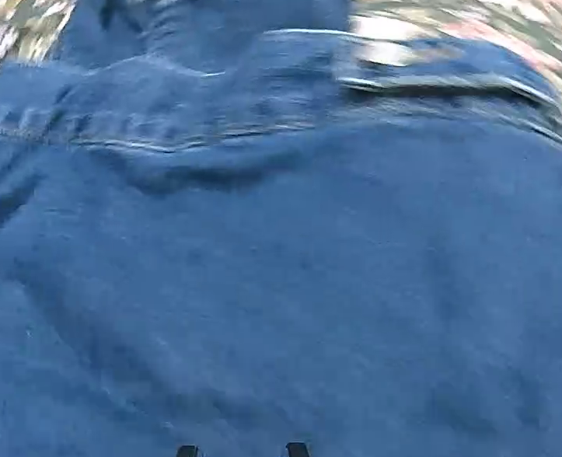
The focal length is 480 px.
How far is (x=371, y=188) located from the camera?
15.2 centimetres

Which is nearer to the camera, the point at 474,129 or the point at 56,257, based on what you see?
the point at 474,129

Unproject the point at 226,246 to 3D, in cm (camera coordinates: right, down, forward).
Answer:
(-1.8, 0.6, 16.1)

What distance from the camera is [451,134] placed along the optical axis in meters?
0.14

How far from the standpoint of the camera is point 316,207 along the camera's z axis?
0.16m

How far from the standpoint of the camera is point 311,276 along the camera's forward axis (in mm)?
148

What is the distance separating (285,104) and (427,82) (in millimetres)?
53

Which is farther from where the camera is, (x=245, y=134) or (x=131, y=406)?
(x=245, y=134)

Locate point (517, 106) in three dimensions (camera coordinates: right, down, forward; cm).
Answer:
(7.7, -4.4, 14.1)

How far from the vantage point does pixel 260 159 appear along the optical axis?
6.71 inches

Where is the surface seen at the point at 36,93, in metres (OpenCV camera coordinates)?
(-0.117, -0.073, 0.210)

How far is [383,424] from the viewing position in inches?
4.59

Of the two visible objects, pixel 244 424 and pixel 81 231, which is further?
pixel 81 231

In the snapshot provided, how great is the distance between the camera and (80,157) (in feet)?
0.65

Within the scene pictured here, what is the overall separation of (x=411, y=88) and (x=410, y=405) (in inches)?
3.87

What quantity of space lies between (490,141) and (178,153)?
113mm

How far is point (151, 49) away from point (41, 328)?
0.510 feet

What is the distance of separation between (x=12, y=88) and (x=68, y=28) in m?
0.07

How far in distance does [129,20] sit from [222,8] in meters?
0.07

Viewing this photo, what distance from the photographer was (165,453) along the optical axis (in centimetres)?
12.2

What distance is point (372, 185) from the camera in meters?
0.15
